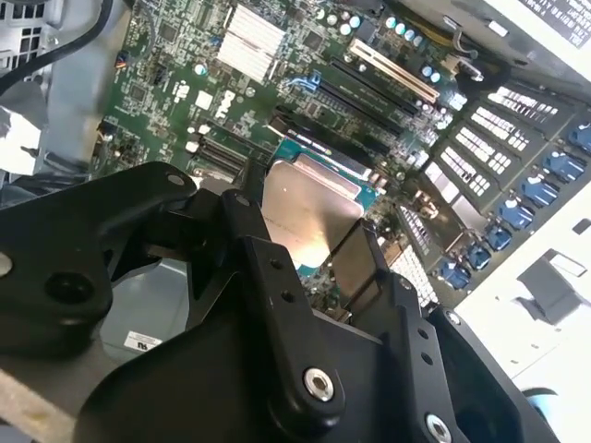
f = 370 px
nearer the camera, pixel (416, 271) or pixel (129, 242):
pixel (129, 242)
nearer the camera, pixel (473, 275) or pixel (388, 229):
pixel (473, 275)
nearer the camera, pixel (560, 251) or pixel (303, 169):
pixel (303, 169)
